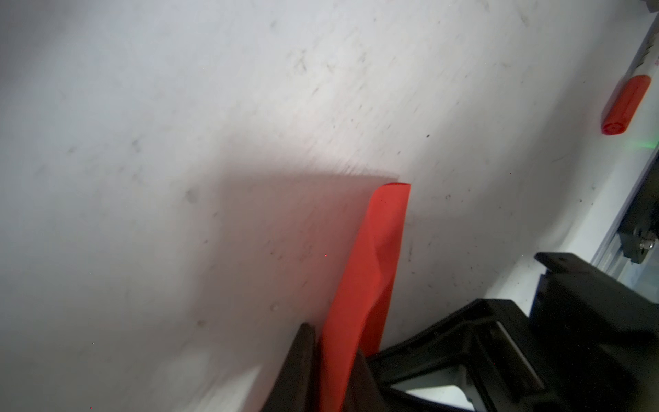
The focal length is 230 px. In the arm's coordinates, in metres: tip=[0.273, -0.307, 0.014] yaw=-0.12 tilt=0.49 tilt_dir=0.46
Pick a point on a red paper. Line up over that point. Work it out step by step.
Red paper: at (353, 328)
Going straight down, the gripper lands at: (325, 332)
Offset right in the picture ≈ 0.006 m
Offset up in the picture ≈ 0.009 m
Picture right, in the arm's axes = (cos(yaw), sin(yaw)) = (cos(-0.12), sin(-0.12)) = (0.993, -0.120)
Picture up, in the arm's axes = (-sin(yaw), cos(yaw)) = (0.120, 0.993)
Move = offset right · picture right + offset up · picture up = 0.006 · (0.993, -0.120) + 0.009 · (0.120, 0.993) = (0.007, 0.008) m
Target = tip + move = (0.273, -0.307) + (0.007, 0.008) = (0.280, -0.299) m
Length of the move = √(0.007² + 0.008²) = 0.011 m
Lined up already (within 0.02 m)? 0.011 < 0.02, so yes
